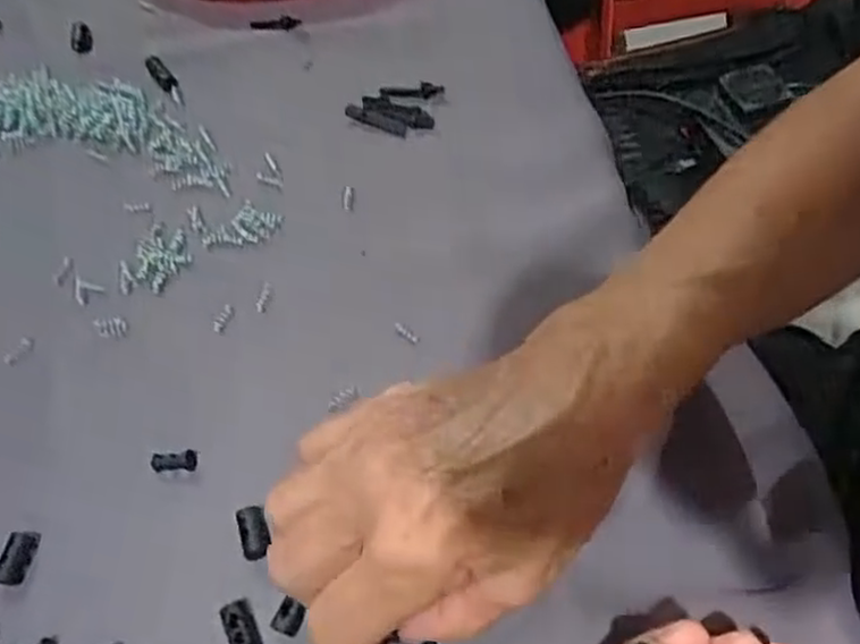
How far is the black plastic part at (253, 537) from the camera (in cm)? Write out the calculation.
Opposite edges: (248, 506), (259, 560)
True size ≈ 2.0 cm
Apparent size = √((259 - 248)² + (560 - 506)²) = 55 px
Focal length ≈ 830 px
Distance from the camera = focal length · true size / apparent size = 830 · 2.0 / 55 = 30.2 cm
